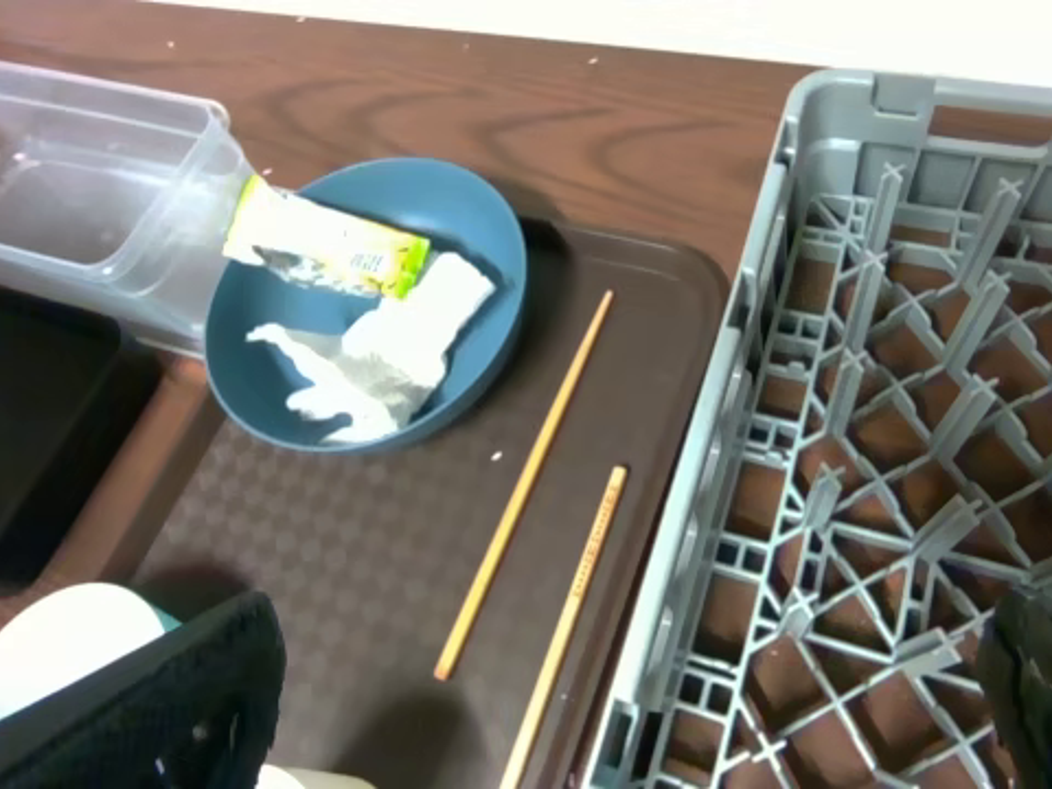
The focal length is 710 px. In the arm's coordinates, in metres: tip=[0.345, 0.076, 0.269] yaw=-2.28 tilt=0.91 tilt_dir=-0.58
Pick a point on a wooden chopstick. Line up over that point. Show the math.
Wooden chopstick: at (474, 601)
Where the gripper would land: (715, 724)
Gap right in the image ≈ -0.123 m
Gap up in the image ≈ 0.059 m
Image right, in the arm's axes = (cos(yaw), sin(yaw)) = (cos(-2.28), sin(-2.28)) = (-0.651, -0.759)
Image up, in the arm's axes = (-sin(yaw), cos(yaw)) = (0.759, -0.651)
Move = gap right · image right + gap up · image up = -0.123 · (-0.651, -0.759) + 0.059 · (0.759, -0.651) = (0.125, 0.055) m
Goal = tip + move = (0.345, 0.076) + (0.125, 0.055) = (0.470, 0.131) m
Distance to move = √(0.125² + 0.055²) = 0.137 m
Already lined up (within 0.02 m)? 0.137 ≥ 0.02, so no
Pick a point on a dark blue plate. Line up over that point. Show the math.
Dark blue plate: at (419, 196)
Where the gripper would land: (715, 724)
Gap right in the image ≈ -0.173 m
Gap up in the image ≈ 0.310 m
Image right, in the arm's axes = (cos(yaw), sin(yaw)) = (cos(-2.28), sin(-2.28)) = (-0.651, -0.759)
Image up, in the arm's axes = (-sin(yaw), cos(yaw)) = (0.759, -0.651)
Move = gap right · image right + gap up · image up = -0.173 · (-0.651, -0.759) + 0.310 · (0.759, -0.651) = (0.348, -0.071) m
Goal = tip + move = (0.345, 0.076) + (0.348, -0.071) = (0.693, 0.005) m
Distance to move = √(0.348² + (-0.071)²) = 0.355 m
Already lined up (within 0.02 m)? 0.355 ≥ 0.02, so no
